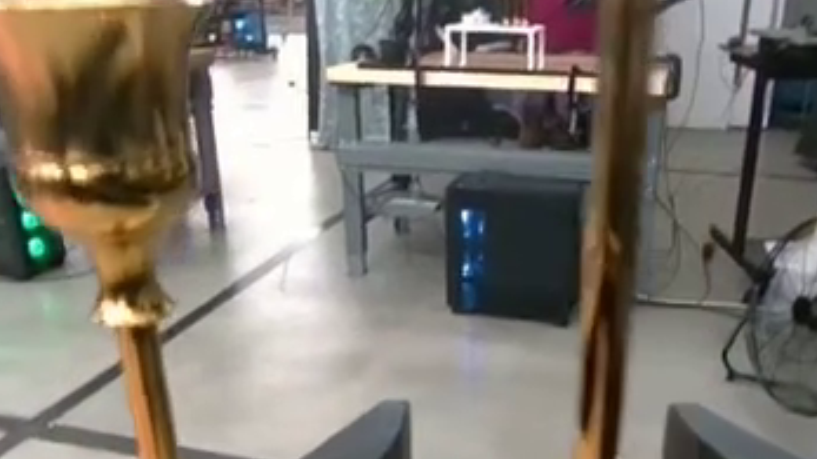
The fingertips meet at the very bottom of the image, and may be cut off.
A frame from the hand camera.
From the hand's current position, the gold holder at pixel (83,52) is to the left.
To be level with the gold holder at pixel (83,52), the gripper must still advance 0.6 centimeters.
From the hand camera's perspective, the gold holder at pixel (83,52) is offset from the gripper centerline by 5.2 centimeters up.
